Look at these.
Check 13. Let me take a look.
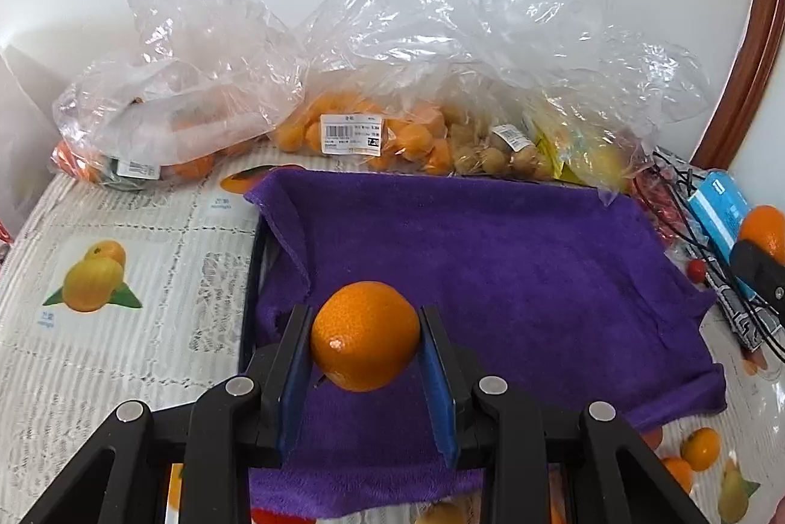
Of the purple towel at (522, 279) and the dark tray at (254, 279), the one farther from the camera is the purple towel.
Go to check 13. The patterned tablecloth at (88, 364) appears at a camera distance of 7 in.
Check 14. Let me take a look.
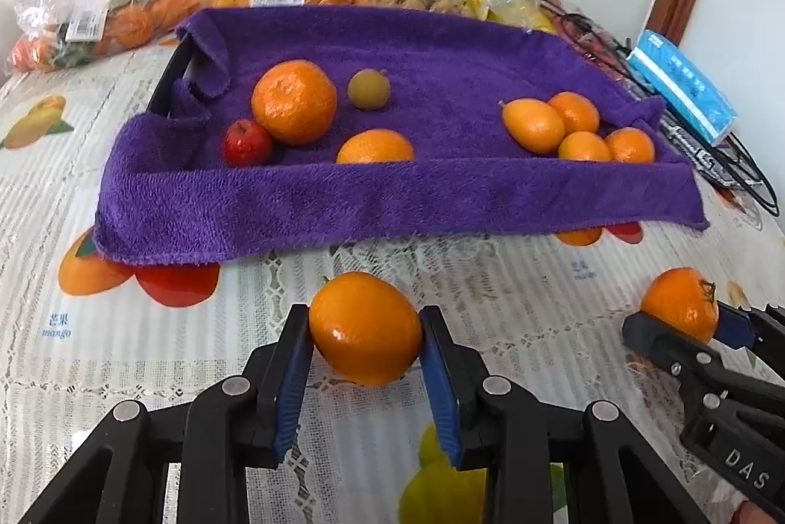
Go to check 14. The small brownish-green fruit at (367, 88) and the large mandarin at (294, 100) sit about 2 in from each other.
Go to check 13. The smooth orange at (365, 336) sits 4 in from the camera.
